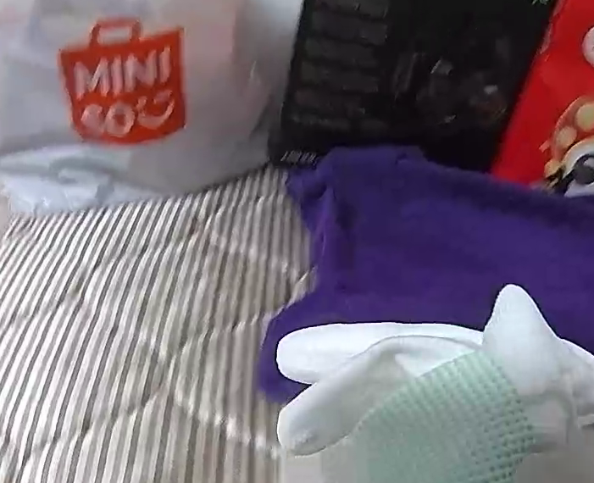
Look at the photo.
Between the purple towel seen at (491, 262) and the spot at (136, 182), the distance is 298 mm.
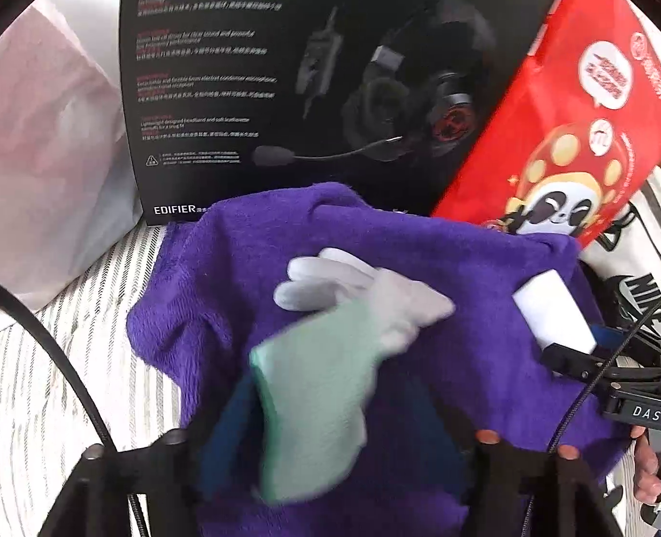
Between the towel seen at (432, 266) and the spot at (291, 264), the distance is 102 mm.
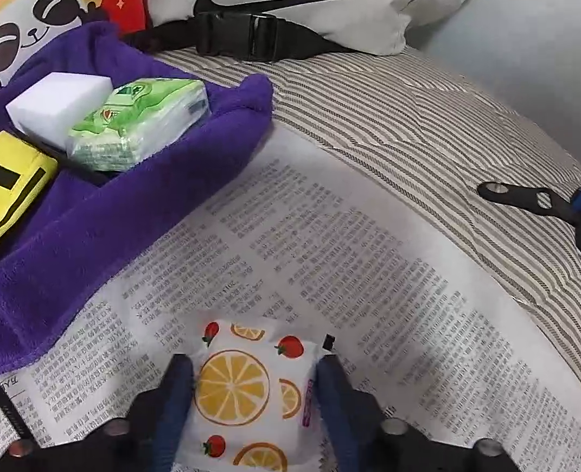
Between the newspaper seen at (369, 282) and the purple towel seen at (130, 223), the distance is 107 mm.
